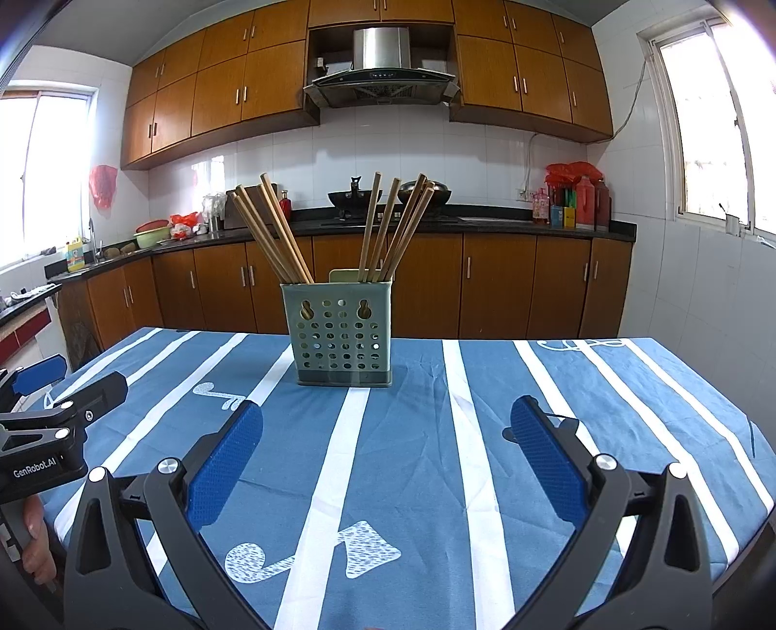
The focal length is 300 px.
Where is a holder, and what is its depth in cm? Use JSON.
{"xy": [338, 320], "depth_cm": 36.0}
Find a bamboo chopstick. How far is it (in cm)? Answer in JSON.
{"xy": [389, 272], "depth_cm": 33.4}
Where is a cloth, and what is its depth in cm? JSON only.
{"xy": [373, 508], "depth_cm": 21.5}
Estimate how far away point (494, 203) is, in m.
1.899
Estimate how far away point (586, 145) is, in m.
1.682
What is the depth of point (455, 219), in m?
1.713
